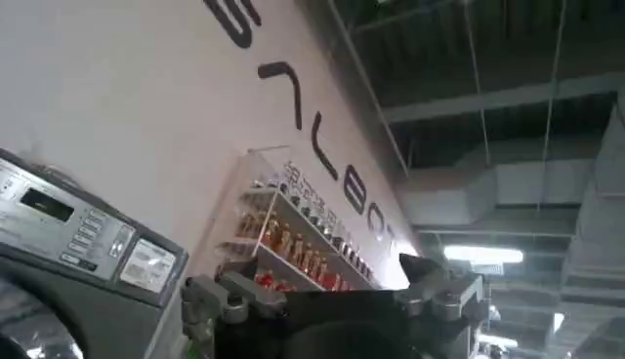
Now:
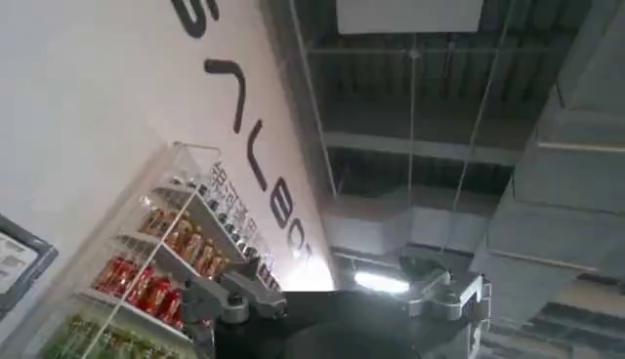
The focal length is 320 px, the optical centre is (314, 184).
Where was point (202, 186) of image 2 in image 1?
[282, 184]
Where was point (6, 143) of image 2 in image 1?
[121, 178]
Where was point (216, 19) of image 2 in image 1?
[259, 25]
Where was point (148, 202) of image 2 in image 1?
[238, 209]
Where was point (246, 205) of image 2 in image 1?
[322, 197]
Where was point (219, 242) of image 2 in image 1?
[308, 235]
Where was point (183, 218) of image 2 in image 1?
[271, 217]
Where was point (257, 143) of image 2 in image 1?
[320, 136]
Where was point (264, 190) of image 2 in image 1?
[336, 180]
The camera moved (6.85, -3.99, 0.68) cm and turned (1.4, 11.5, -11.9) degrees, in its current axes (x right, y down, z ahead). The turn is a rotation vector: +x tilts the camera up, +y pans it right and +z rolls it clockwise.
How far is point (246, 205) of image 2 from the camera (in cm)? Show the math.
In image 1: (322, 197)
Lens distortion: small
Corrected for the turn = (322, 197) rotated by (-1.4, -11.5, 11.9) degrees = (254, 200)
Disparity in x = 254 - 246 = 8 px, too small to triangulate
Estimated depth ≈ 252.2 cm
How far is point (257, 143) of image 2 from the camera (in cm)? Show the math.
In image 1: (320, 136)
Lens distortion: small
Corrected for the turn = (320, 136) rotated by (-1.4, -11.5, 11.9) degrees = (265, 139)
Disparity in x = 265 - 257 = 8 px, too small to triangulate
Estimated depth ≈ 254.3 cm
